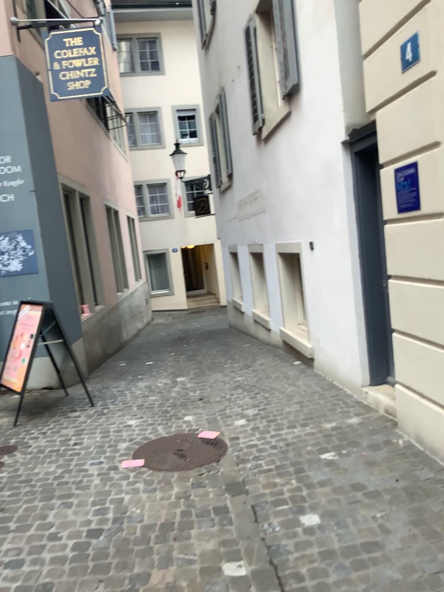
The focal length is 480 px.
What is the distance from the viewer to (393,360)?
10.8ft

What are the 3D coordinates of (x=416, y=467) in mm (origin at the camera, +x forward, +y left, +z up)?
(2889, -1164, -1058)

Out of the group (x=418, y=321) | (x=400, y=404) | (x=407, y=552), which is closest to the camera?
(x=407, y=552)

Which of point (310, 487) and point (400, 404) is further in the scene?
point (400, 404)

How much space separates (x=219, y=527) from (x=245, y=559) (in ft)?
1.02

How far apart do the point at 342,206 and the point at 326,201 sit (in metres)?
0.26

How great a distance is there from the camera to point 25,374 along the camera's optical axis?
15.5ft

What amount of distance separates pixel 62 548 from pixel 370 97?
321 centimetres

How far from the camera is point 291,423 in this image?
3883 mm

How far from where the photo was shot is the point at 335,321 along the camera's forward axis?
178 inches

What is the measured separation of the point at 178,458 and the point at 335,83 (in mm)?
3155

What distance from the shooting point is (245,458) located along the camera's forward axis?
3387 millimetres

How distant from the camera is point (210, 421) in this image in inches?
165

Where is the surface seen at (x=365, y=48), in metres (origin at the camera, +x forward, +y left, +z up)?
(3.20, -0.95, 1.59)

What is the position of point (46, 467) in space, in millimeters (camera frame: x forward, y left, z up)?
(3451, 1243, -1264)

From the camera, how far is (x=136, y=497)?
2.95 metres

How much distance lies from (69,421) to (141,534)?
2088 millimetres

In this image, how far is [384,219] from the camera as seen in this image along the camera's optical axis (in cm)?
312

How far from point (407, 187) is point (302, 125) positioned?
2.05m

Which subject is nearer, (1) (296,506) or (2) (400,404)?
(1) (296,506)

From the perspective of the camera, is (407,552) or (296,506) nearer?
(407,552)

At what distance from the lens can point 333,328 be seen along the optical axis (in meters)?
4.60

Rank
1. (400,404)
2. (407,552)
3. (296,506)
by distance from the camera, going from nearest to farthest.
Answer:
1. (407,552)
2. (296,506)
3. (400,404)
